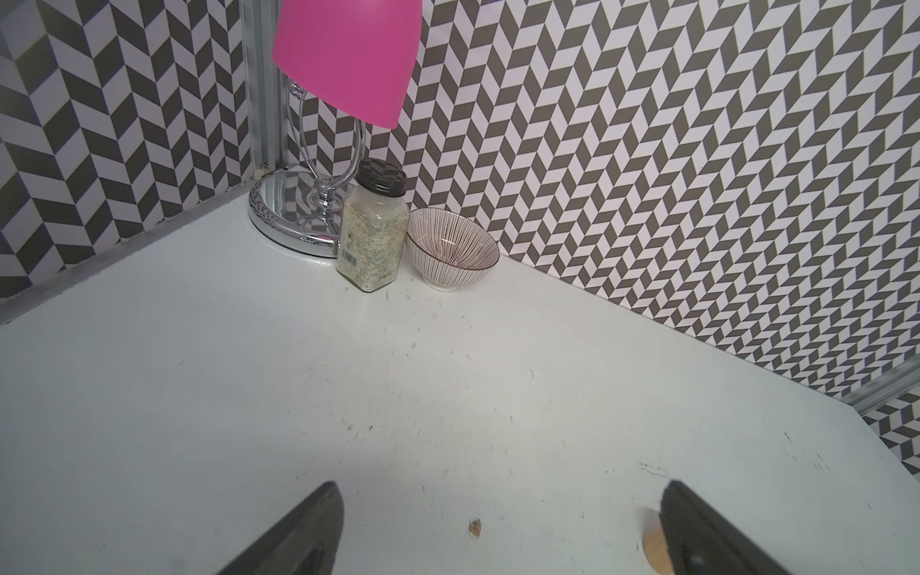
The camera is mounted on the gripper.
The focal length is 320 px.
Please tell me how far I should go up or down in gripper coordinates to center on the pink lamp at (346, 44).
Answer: Up 0.136 metres
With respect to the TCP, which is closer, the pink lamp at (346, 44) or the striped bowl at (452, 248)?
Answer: The pink lamp
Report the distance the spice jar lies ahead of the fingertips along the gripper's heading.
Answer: 0.240 metres
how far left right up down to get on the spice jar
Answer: Left 0.104 metres, up 0.036 metres
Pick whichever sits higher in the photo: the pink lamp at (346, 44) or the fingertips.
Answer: The pink lamp at (346, 44)
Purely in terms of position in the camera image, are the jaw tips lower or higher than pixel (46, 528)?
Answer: Higher
